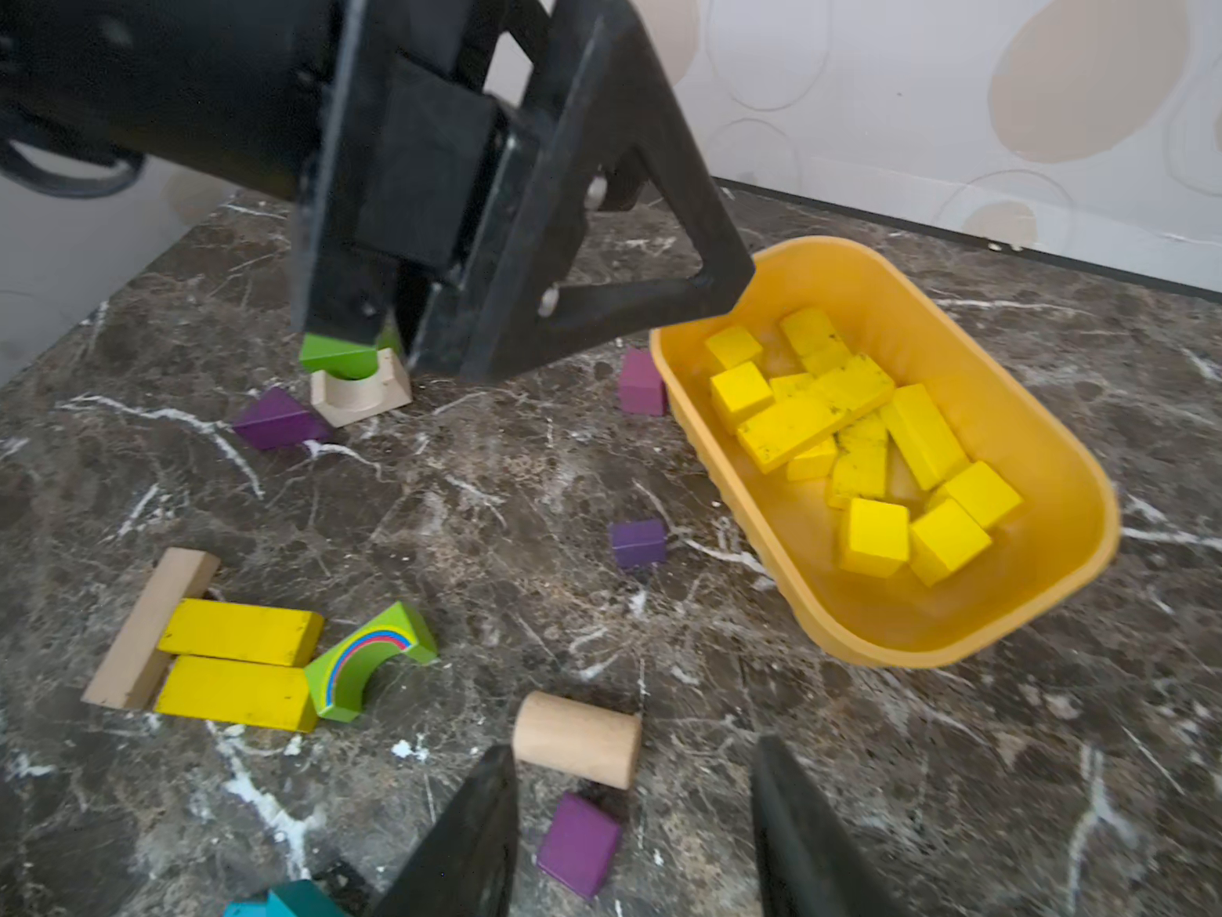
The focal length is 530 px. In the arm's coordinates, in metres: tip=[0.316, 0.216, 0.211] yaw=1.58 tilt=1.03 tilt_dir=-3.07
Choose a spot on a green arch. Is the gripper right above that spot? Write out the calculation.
Green arch: at (372, 659)
Where the gripper would land: (673, 803)
Error right in the picture: about -0.166 m
Error up in the picture: about 0.064 m
Picture right, in the arm's axes = (cos(yaw), sin(yaw)) = (cos(1.58), sin(1.58)) = (-0.009, 1.000)
Picture up, in the arm's axes = (-sin(yaw), cos(yaw)) = (-1.000, -0.009)
Move = error right * picture right + error up * picture up = -0.166 * (-0.009, 1.000) + 0.064 * (-1.000, -0.009) = (-0.063, -0.167) m
Target = tip + move = (0.316, 0.216) + (-0.063, -0.167) = (0.253, 0.049) m
Length of the move = sqrt((-0.063)^2 + (-0.167)^2) = 0.178 m
Lined up (within 0.02 m)? 0.178 >= 0.02, so no
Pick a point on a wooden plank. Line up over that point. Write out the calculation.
Wooden plank: at (148, 632)
Where the gripper would land: (673, 803)
Error right in the picture: about -0.312 m
Error up in the picture: about 0.079 m
Picture right, in the arm's axes = (cos(yaw), sin(yaw)) = (cos(1.58), sin(1.58)) = (-0.009, 1.000)
Picture up, in the arm's axes = (-sin(yaw), cos(yaw)) = (-1.000, -0.009)
Move = error right * picture right + error up * picture up = -0.312 * (-0.009, 1.000) + 0.079 * (-1.000, -0.009) = (-0.076, -0.313) m
Target = tip + move = (0.316, 0.216) + (-0.076, -0.313) = (0.240, -0.097) m
Length of the move = sqrt((-0.076)^2 + (-0.313)^2) = 0.322 m
Lined up before moving (within 0.02 m)? 0.322 >= 0.02, so no
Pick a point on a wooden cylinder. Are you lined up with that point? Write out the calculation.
Wooden cylinder: at (576, 737)
Where the gripper would land: (673, 803)
Error right in the picture: about -0.044 m
Error up in the picture: about 0.024 m
Picture right, in the arm's axes = (cos(yaw), sin(yaw)) = (cos(1.58), sin(1.58)) = (-0.009, 1.000)
Picture up, in the arm's axes = (-sin(yaw), cos(yaw)) = (-1.000, -0.009)
Move = error right * picture right + error up * picture up = -0.044 * (-0.009, 1.000) + 0.024 * (-1.000, -0.009) = (-0.024, -0.044) m
Target = tip + move = (0.316, 0.216) + (-0.024, -0.044) = (0.292, 0.172) m
Length of the move = sqrt((-0.024)^2 + (-0.044)^2) = 0.050 m
Lined up (within 0.02 m)? 0.050 >= 0.02, so no
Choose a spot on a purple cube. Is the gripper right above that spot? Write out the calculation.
Purple cube: at (580, 842)
Where the gripper would land: (673, 803)
Error right in the picture: about -0.040 m
Error up in the picture: about -0.015 m
Picture right, in the arm's axes = (cos(yaw), sin(yaw)) = (cos(1.58), sin(1.58)) = (-0.009, 1.000)
Picture up, in the arm's axes = (-sin(yaw), cos(yaw)) = (-1.000, -0.009)
Move = error right * picture right + error up * picture up = -0.040 * (-0.009, 1.000) + (-0.015) * (-1.000, -0.009) = (0.015, -0.040) m
Target = tip + move = (0.316, 0.216) + (0.015, -0.040) = (0.331, 0.176) m
Length of the move = sqrt(0.015^2 + (-0.040)^2) = 0.043 m
Lined up (within 0.02 m)? 0.043 >= 0.02, so no
